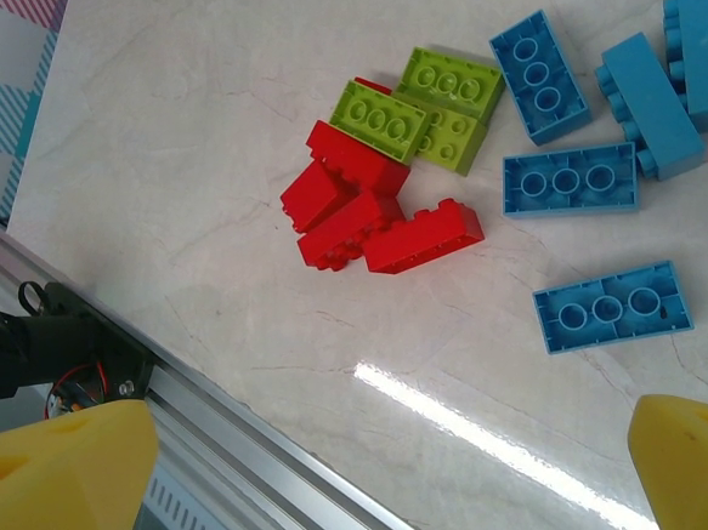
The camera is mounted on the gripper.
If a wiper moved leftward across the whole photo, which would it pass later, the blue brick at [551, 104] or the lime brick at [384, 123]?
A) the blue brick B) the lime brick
B
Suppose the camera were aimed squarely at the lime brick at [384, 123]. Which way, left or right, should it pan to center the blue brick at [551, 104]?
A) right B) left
A
